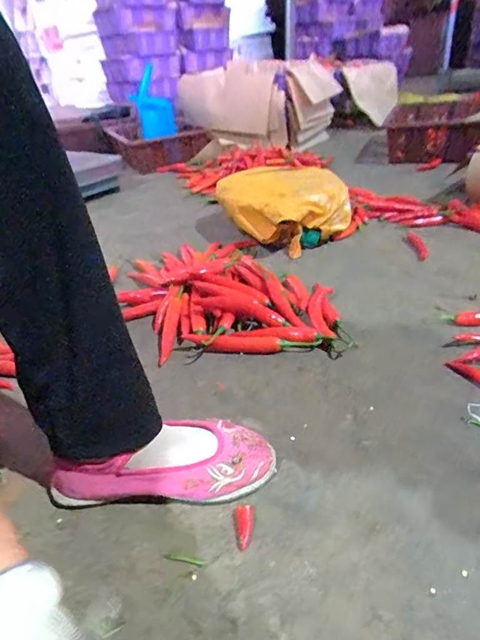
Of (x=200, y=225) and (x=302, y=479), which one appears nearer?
(x=302, y=479)

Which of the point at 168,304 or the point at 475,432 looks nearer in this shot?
the point at 475,432

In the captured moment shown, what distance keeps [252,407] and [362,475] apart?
0.491ft

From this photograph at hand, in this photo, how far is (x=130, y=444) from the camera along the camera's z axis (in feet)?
1.289

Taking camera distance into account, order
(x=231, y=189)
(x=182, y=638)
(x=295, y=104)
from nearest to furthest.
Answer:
1. (x=182, y=638)
2. (x=231, y=189)
3. (x=295, y=104)

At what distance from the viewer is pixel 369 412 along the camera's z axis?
0.495 metres

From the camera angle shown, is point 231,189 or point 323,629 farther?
point 231,189

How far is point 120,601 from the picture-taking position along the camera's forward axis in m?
0.351

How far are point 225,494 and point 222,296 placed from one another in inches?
13.26

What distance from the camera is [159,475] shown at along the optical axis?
1.327 ft

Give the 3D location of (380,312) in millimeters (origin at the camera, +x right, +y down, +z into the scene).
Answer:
(226, -13, 669)

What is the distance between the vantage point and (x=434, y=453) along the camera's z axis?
1.450 feet

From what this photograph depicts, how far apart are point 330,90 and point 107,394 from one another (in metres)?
1.575

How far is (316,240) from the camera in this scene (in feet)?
2.885

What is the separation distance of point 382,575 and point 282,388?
0.786 ft

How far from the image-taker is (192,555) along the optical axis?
0.380 meters

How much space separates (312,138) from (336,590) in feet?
5.811

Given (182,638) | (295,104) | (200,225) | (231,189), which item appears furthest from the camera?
(295,104)

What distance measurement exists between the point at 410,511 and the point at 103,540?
11.61 inches

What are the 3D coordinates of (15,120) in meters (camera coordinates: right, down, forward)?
(-0.154, -0.136, 0.285)

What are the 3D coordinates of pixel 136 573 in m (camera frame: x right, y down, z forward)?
(-0.092, 0.226, 0.371)

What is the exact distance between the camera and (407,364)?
1.842ft

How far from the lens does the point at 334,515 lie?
39.8cm
